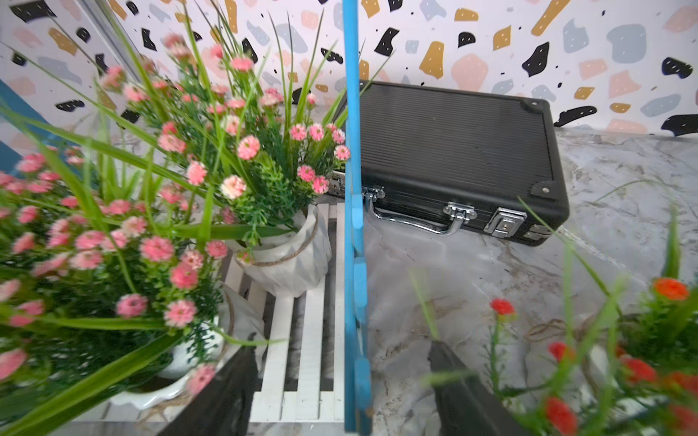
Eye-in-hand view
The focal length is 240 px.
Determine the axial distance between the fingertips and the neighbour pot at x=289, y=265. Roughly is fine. around 4 inches
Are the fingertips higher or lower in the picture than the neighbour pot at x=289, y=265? lower
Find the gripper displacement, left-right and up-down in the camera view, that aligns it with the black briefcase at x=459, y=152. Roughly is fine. right by 5 inches and up by 1 inch
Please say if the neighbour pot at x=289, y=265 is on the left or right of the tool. left
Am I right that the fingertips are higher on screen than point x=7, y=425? yes
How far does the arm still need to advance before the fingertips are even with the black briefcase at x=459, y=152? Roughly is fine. around 9 inches
